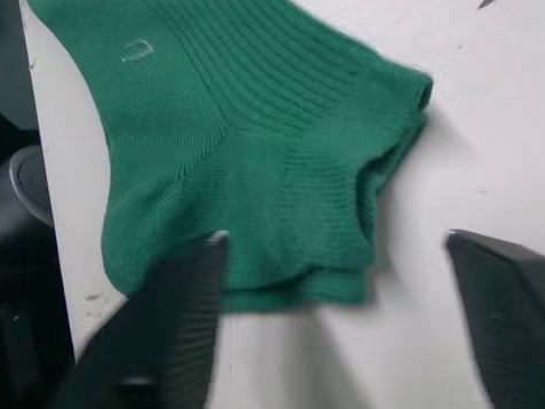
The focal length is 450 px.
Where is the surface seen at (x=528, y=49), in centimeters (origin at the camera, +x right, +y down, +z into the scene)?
(7.5, -4.5, 12.4)

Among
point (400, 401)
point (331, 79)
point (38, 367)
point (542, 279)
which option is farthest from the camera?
point (38, 367)

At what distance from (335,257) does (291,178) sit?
2.7 centimetres

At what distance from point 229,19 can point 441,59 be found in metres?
0.077

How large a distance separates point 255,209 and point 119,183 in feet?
0.171

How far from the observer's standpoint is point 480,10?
13.3 centimetres

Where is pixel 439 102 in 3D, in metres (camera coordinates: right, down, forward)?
(0.048, -0.030, 0.126)

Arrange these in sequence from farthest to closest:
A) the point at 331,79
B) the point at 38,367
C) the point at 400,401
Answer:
1. the point at 38,367
2. the point at 331,79
3. the point at 400,401

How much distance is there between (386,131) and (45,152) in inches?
5.03

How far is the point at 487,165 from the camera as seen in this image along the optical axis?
116 mm

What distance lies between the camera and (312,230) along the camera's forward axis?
123 mm

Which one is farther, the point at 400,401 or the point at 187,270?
the point at 400,401

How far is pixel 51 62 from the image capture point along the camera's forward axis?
7.45 inches

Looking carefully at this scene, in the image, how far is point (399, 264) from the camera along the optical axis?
0.116 meters

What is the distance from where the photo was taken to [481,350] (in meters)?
0.085

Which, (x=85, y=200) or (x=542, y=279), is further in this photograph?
(x=85, y=200)

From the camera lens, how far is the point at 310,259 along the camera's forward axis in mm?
123

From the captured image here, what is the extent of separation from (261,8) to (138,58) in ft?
0.167

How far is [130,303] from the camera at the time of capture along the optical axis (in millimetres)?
75

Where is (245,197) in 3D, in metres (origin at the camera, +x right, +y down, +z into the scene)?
(-0.008, -0.002, 0.137)

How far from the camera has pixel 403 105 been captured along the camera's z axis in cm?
12.1

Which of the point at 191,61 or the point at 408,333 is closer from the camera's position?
the point at 408,333

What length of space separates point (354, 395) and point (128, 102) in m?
0.126
